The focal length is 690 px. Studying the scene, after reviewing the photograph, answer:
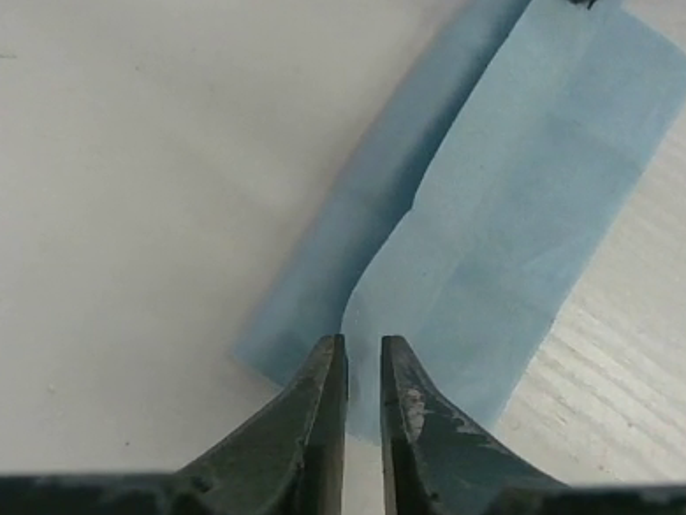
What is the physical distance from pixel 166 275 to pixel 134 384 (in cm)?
2.8

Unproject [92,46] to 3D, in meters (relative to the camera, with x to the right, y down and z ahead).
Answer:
(-0.068, -0.057, 0.189)

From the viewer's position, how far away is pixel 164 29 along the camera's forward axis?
19.0cm

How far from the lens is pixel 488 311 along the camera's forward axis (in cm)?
17.5

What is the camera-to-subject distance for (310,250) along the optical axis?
0.178 m

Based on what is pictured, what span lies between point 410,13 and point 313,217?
0.210ft

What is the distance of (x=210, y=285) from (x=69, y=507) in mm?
146

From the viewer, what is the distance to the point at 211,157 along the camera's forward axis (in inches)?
7.23

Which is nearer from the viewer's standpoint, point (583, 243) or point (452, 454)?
point (452, 454)

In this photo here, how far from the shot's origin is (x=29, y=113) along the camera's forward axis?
0.611ft

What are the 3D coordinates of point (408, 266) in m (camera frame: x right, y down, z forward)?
(0.017, 0.002, 0.176)

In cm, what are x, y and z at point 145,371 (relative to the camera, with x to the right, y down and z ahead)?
(-4.9, 2.9, 17.4)

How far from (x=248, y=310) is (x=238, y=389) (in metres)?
0.020

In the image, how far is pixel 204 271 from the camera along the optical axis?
0.178 meters

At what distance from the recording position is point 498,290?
6.93 inches

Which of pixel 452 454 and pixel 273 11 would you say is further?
pixel 273 11

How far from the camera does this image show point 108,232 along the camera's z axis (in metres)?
0.180

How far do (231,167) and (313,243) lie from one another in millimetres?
30

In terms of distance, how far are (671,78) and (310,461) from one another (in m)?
0.159

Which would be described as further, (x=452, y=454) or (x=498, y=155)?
(x=498, y=155)

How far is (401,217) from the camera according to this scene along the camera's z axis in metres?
0.178
